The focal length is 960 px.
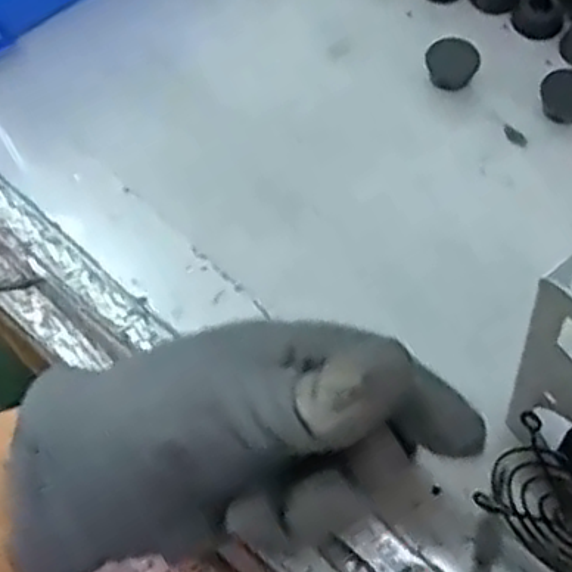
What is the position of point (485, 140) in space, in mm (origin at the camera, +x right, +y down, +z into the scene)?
(92, -67, 435)

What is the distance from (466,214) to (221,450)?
0.583 feet

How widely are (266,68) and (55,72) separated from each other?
101mm

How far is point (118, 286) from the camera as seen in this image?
1.351 ft

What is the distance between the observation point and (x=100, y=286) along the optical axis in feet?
1.353

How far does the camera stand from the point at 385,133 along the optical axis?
1.449 feet

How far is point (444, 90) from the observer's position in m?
0.448

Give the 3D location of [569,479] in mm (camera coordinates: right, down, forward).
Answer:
(93, 63, 307)

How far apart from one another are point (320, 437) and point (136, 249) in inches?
6.39

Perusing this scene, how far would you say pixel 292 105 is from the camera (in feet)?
1.486

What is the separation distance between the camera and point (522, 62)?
455 mm

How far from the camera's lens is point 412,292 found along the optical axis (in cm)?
40.6

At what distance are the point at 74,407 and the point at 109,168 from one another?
0.171 m

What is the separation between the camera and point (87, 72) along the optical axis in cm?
46.8

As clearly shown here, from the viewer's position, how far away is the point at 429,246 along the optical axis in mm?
413

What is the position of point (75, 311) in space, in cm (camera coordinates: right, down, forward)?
(-8.7, 1.1, 40.8)
